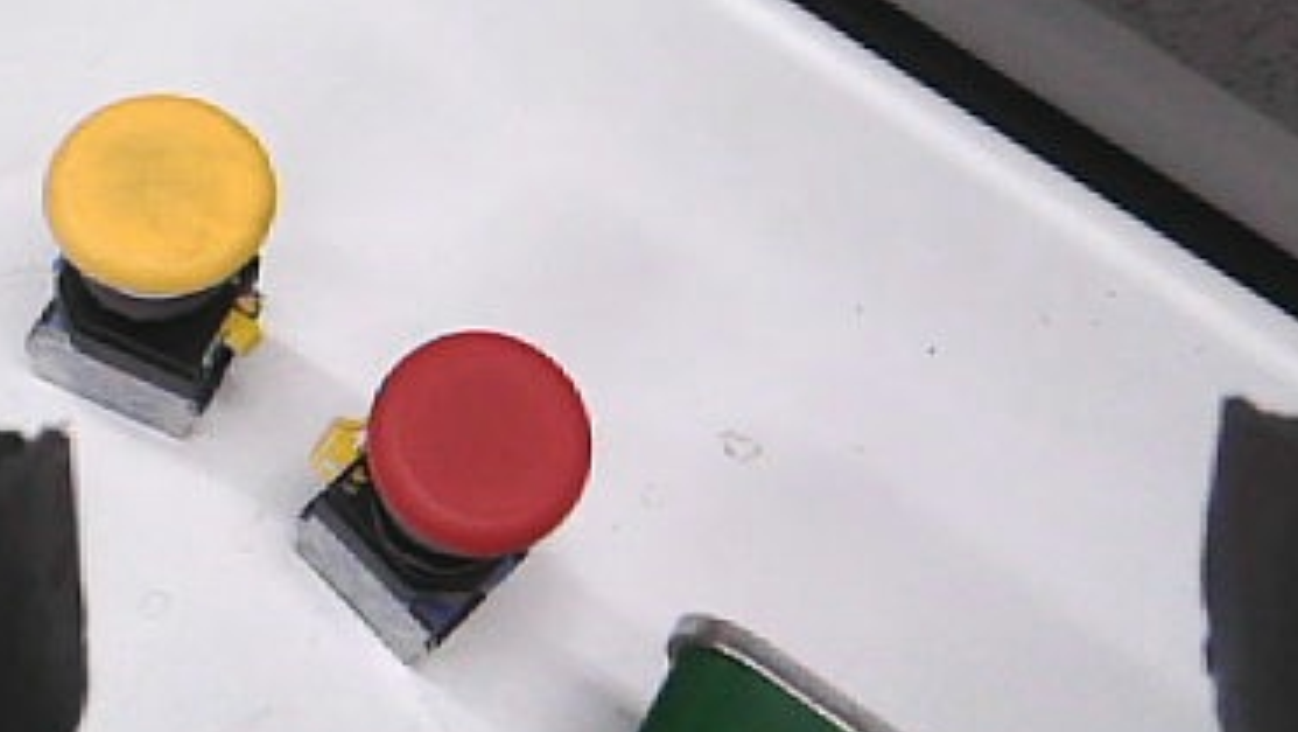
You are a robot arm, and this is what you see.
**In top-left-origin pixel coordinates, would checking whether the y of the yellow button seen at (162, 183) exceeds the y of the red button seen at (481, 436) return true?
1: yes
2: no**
2

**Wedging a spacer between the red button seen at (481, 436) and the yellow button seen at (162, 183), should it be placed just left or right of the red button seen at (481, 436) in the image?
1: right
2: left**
2

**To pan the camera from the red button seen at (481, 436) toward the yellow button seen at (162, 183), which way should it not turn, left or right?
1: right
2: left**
1

